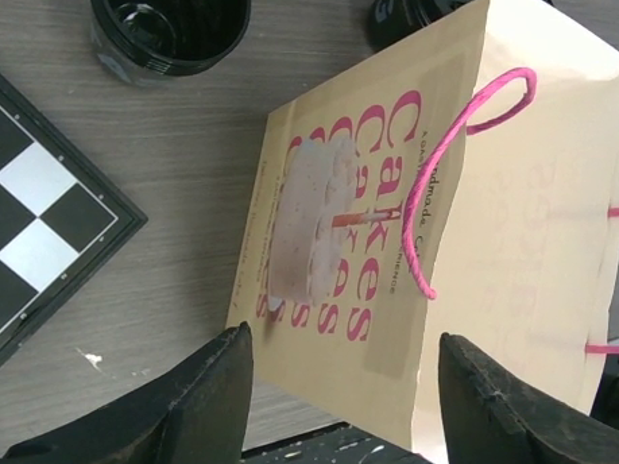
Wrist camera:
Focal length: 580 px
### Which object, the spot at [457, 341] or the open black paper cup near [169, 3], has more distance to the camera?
The open black paper cup near [169, 3]

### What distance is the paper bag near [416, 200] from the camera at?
25.1 cm

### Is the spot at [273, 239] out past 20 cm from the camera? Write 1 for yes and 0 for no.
1

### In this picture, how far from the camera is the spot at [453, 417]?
11.9 cm

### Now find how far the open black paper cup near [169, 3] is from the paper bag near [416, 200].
27.1 cm

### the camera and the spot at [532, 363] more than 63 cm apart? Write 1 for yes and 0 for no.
0

